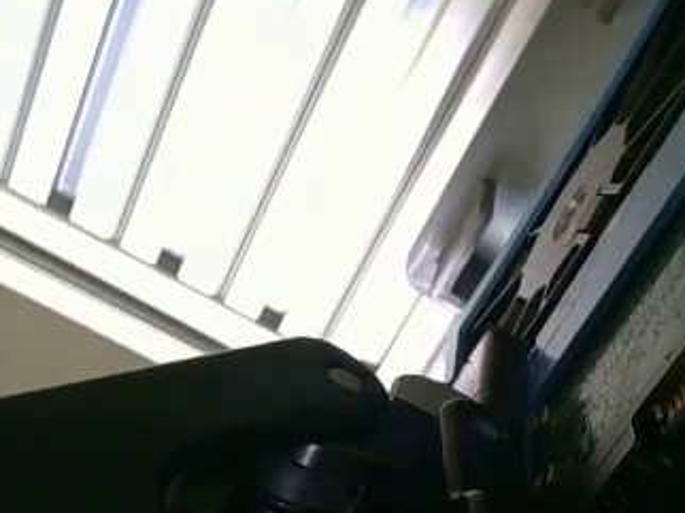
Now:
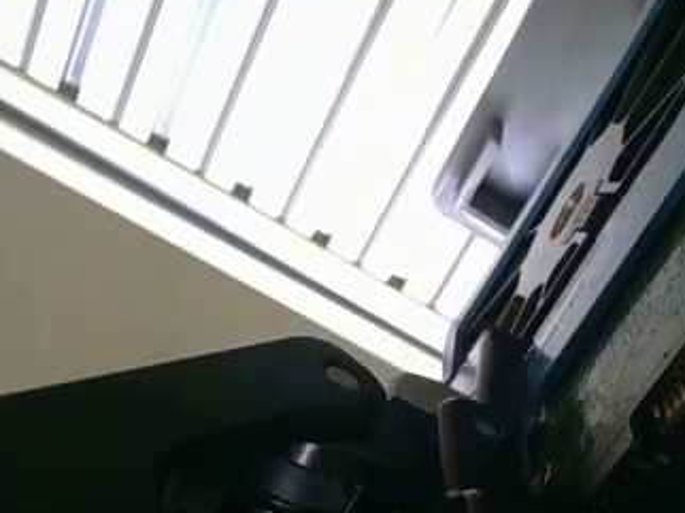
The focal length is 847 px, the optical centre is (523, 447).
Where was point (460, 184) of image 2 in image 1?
[442, 257]
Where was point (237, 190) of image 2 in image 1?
[166, 262]
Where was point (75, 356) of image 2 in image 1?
hidden
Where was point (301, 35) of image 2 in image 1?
[236, 73]
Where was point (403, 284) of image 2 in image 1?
hidden
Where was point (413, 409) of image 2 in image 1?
on the gripper
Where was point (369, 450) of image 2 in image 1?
on the gripper
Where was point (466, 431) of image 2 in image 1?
on the gripper
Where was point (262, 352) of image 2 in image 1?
on the gripper
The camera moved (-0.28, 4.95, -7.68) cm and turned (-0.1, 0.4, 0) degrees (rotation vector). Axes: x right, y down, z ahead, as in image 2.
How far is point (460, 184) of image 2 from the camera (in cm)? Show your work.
Same point in image 1: (442, 257)
Lens distortion: small
With the camera's turn undone = (442, 257) rotated by (0.1, -0.4, 0) degrees = (436, 255)
Shift in y = 255 − 184 = 71 px
Pixels from centre = 255 − 447 = -192 px
Depth = (focal length × move down − pixels from centre × move ahead) ÷ shift = (847 × 4.95 − (-192) × (-7.68)) ÷ 71 = (4192.65 − 1474.56) ÷ 71 = 2718.09 ÷ 71 = 38.3 cm
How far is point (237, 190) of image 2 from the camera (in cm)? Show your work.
Same point in image 1: (166, 262)
Lens distortion: small
With the camera's turn undone = (166, 262) rotated by (0.1, -0.4, 0) degrees = (159, 260)
Shift in x = 159 − 237 = -78 px
Pixels from centre = 159 − 523 = -364 px
Depth = (focal length × move right − pixels from centre × move ahead) ÷ shift = (847 × (-0.28) − (-364) × (-7.68)) ÷ (-78) = (-237.16 − 2795.52) ÷ (-78) = -3032.68 ÷ (-78) = 38.9 cm
